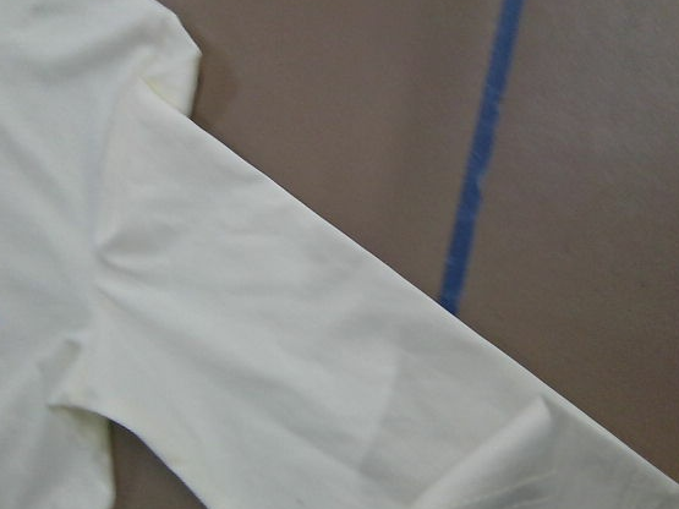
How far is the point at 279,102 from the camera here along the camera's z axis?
0.310 m

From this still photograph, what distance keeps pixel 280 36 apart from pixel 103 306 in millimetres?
181

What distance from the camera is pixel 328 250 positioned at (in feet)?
0.940

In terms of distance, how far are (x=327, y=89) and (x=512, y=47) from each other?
9.6 cm

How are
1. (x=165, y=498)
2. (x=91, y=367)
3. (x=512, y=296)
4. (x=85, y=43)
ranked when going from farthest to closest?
1. (x=85, y=43)
2. (x=91, y=367)
3. (x=165, y=498)
4. (x=512, y=296)

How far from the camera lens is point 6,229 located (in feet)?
1.134

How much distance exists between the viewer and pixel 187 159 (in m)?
0.320

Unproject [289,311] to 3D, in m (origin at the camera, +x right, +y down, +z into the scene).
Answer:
(-0.025, 0.029, 0.287)

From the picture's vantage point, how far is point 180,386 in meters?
0.296

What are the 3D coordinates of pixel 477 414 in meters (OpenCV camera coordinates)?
(0.063, 0.073, 0.255)

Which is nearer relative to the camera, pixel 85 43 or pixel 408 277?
pixel 408 277

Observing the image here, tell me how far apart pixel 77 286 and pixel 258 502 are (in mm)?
159

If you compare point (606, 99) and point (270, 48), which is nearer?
point (606, 99)

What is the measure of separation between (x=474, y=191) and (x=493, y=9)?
0.094 m

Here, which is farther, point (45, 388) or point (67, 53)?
point (67, 53)

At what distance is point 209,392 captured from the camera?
0.951 ft

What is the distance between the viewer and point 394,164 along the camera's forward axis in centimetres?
28.7

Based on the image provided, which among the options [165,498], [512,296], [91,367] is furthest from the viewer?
[91,367]

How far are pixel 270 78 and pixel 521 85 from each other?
0.435ft

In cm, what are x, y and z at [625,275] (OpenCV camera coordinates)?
(12.7, 1.0, 25.0)

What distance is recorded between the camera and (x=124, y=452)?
0.983 ft

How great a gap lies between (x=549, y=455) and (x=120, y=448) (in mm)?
216

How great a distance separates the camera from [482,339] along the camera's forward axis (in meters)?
0.260
